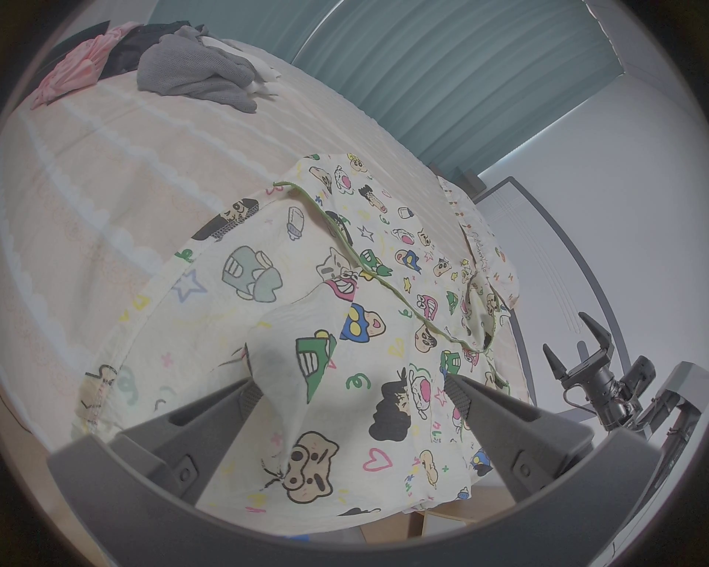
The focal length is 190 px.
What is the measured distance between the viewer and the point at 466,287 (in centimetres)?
41.3

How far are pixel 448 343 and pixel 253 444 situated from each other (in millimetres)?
267

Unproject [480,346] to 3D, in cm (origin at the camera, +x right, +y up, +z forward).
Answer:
(22.9, -11.3, 29.5)

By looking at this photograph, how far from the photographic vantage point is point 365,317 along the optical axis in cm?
18.4

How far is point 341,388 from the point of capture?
135 millimetres

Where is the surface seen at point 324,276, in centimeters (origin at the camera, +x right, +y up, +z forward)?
(-2.6, 0.7, 17.5)

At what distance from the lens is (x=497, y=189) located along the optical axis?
3.531 feet

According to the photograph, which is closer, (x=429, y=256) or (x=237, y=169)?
(x=237, y=169)

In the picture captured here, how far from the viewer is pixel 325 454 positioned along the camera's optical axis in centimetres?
10.2

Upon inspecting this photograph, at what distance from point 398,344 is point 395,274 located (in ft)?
0.30

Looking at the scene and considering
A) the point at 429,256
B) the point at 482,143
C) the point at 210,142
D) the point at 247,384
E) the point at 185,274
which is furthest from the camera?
the point at 482,143

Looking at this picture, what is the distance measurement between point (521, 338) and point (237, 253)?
3.387 feet

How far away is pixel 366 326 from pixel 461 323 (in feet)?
0.74

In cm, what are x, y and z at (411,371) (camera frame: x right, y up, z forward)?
(6.3, -9.4, 18.9)

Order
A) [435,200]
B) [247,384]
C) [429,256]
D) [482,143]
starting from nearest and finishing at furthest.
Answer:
[247,384] < [429,256] < [435,200] < [482,143]

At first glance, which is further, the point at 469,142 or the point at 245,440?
the point at 469,142

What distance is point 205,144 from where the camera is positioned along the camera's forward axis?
15.0 cm

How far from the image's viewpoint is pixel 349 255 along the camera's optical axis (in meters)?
0.21

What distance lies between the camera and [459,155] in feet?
4.19

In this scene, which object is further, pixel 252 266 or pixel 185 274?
pixel 252 266

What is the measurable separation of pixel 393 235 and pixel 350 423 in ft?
0.86

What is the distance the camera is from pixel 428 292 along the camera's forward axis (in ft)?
0.94

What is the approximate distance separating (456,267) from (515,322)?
66.0 centimetres
